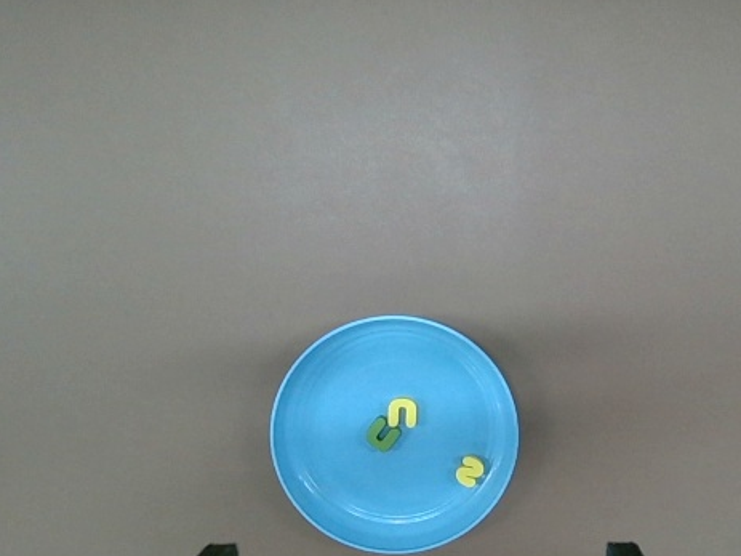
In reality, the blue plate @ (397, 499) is 19.9 centimeters wide.
